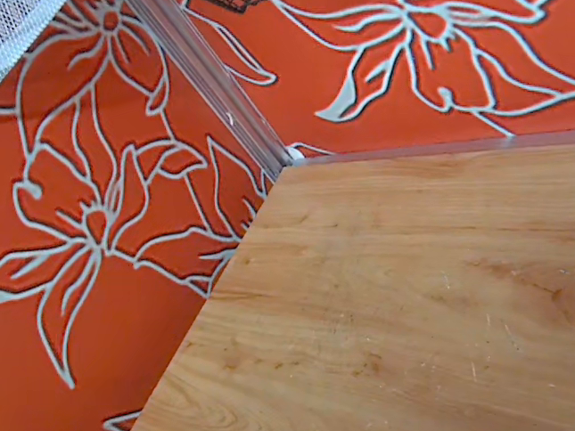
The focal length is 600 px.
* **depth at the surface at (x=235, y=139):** 86 centimetres.
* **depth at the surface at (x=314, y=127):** 81 centimetres.
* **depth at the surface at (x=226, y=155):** 85 centimetres.
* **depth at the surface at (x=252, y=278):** 73 centimetres.
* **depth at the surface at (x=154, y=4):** 75 centimetres.
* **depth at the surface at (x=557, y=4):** 52 centimetres.
